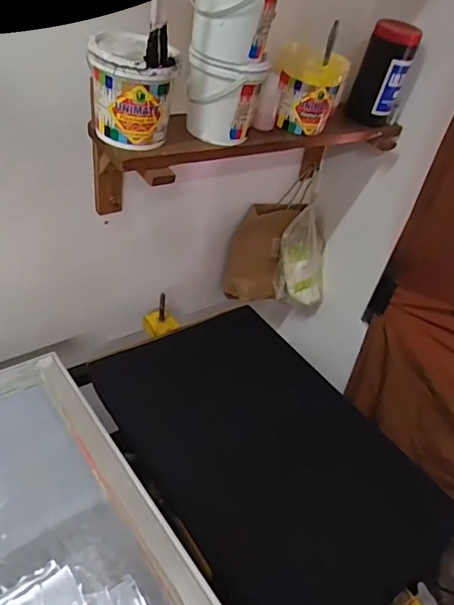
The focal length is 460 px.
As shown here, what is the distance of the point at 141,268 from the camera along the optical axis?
108.6 cm

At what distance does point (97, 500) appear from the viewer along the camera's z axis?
67.2 cm

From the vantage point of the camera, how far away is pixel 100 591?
57.2 cm

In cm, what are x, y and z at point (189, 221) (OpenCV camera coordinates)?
(-9.1, -19.5, 112.1)

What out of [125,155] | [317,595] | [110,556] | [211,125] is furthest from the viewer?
[317,595]

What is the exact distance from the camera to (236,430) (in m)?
1.028

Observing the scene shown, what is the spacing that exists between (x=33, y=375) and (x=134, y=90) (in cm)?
52.1

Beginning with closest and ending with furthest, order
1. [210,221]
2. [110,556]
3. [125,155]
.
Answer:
[110,556] < [125,155] < [210,221]

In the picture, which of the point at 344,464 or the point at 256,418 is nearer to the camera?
the point at 344,464

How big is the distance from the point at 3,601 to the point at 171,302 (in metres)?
0.721

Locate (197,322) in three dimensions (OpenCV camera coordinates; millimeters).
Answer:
(-66, 45, 1054)

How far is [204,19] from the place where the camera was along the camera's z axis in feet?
2.099

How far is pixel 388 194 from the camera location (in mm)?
1051

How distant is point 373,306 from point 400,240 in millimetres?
218

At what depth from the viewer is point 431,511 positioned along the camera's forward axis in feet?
2.686

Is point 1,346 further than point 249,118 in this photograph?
Yes

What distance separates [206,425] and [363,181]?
0.680 metres

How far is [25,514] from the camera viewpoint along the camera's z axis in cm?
65.2

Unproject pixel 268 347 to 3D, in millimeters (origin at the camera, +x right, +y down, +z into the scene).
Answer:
(92, 100, 1037)

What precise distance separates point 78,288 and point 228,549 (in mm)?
659

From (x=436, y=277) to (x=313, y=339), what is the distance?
0.453 metres

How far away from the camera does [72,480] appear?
0.698m

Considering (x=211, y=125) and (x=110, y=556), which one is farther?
(x=211, y=125)
